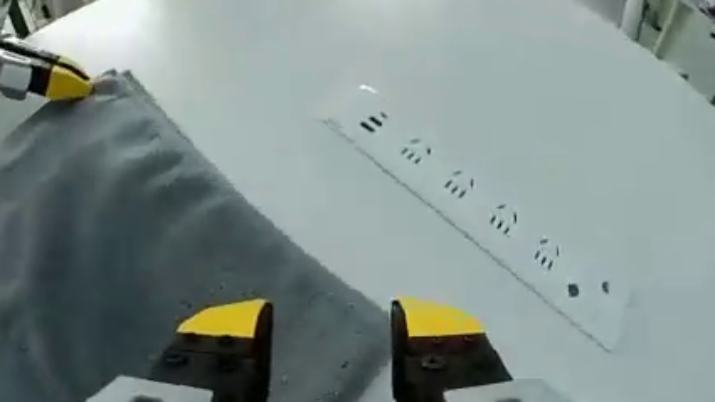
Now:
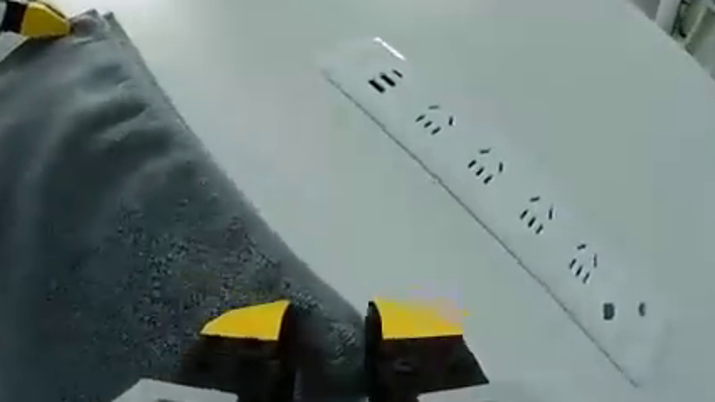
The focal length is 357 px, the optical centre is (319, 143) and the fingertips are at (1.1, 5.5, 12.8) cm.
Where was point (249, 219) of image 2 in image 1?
[285, 245]
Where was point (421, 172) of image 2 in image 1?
[408, 195]
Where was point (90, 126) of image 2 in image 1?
[132, 178]
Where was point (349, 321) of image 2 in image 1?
[376, 321]
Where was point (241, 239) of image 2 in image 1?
[280, 262]
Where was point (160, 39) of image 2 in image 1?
[163, 87]
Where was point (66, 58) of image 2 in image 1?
[93, 115]
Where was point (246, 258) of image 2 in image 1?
[284, 276]
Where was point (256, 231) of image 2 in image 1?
[292, 254]
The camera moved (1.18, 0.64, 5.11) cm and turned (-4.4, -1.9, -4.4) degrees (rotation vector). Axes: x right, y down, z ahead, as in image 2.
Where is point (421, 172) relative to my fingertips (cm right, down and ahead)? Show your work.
Match in image 1: (408, 195)
Lens distortion: small
With the camera's turn undone = (408, 195) rotated by (4.4, 1.9, 4.4) degrees = (417, 175)
Parallax in x = 417 − 421 = -4 px, too small to triangulate
Depth by eye ≈ 18.2 cm
Right of the camera ≈ 5.4 cm
Down from the camera ≈ 1.5 cm
From the fingertips = (right, down, depth) − fingertips = (5.4, 1.5, 18.2) − (1.1, 5.5, 12.8) = (4.3, -4.0, 5.4) cm
Between the fingers? no
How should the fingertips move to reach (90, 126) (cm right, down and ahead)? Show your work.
Match in image 1: (132, 178)
Lens distortion: too large to triangulate
Depth by eye ≈ 18.2 cm
Right of the camera ≈ -13.8 cm
Down from the camera ≈ -1.0 cm
From the fingertips = (right, down, depth) − fingertips = (-13.8, -1.0, 18.2) − (1.1, 5.5, 12.8) = (-14.9, -6.5, 5.4) cm
Between the fingers? no
